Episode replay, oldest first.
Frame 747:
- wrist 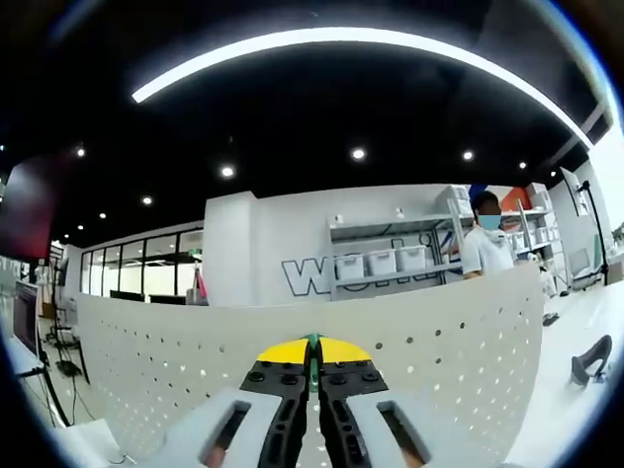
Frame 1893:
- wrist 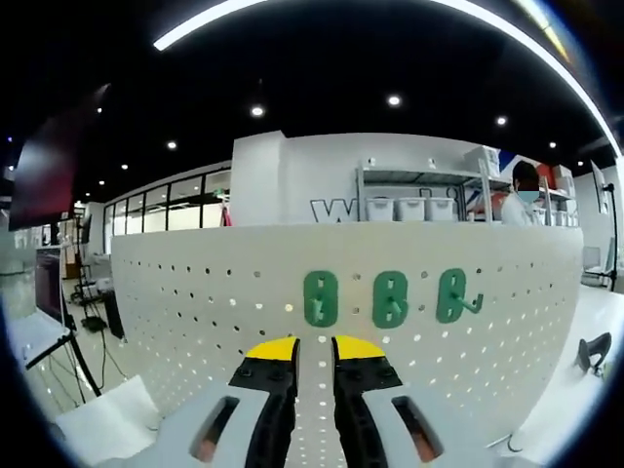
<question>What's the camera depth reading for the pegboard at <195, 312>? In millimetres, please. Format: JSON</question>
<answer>{"answer_mm": 173}</answer>
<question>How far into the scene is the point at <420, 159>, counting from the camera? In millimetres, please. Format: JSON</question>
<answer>{"answer_mm": 2408}</answer>
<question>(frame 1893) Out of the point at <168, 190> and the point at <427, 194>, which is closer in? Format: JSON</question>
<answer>{"answer": "point at <427, 194>"}</answer>
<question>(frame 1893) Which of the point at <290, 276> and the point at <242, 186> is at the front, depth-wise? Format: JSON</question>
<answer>{"answer": "point at <290, 276>"}</answer>
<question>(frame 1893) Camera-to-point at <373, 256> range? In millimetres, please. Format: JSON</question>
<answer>{"answer_mm": 142}</answer>
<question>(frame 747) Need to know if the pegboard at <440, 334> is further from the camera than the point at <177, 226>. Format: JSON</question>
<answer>{"answer": false}</answer>
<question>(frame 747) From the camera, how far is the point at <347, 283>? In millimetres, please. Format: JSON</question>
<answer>{"answer_mm": 2003}</answer>
